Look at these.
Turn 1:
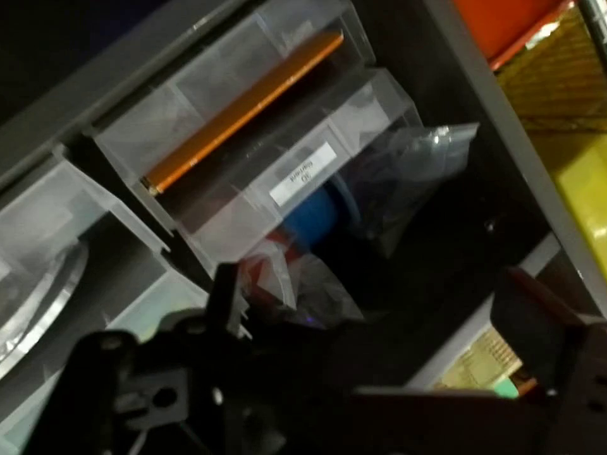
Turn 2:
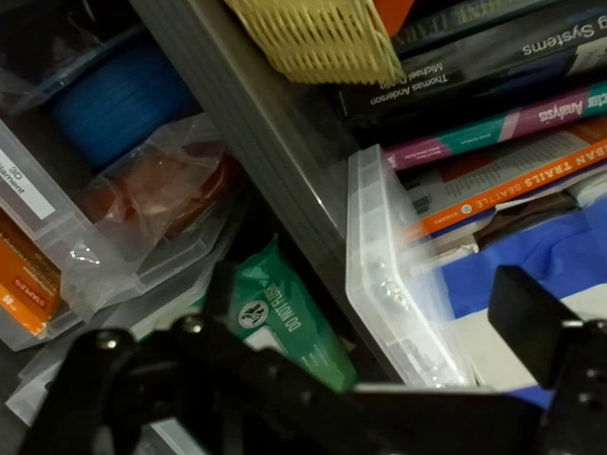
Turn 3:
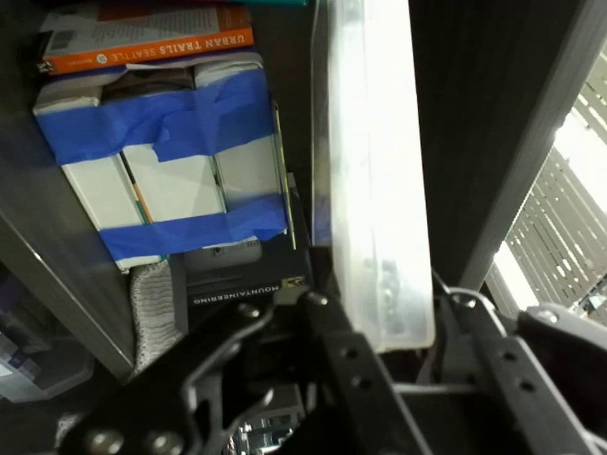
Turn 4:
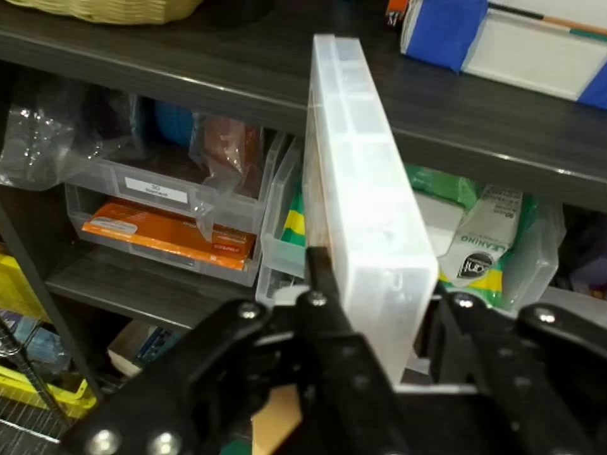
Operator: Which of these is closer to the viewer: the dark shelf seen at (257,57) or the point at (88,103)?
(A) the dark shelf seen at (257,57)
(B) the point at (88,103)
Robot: A
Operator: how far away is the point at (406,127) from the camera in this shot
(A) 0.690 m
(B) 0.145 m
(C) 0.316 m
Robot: C
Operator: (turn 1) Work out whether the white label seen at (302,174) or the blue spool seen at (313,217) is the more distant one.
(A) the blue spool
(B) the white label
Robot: A
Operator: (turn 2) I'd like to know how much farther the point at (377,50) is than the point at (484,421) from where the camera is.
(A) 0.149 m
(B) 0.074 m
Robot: A
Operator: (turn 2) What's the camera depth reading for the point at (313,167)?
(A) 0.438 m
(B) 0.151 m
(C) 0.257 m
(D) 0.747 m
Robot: C
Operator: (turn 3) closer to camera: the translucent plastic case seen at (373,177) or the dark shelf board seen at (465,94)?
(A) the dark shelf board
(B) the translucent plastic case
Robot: B
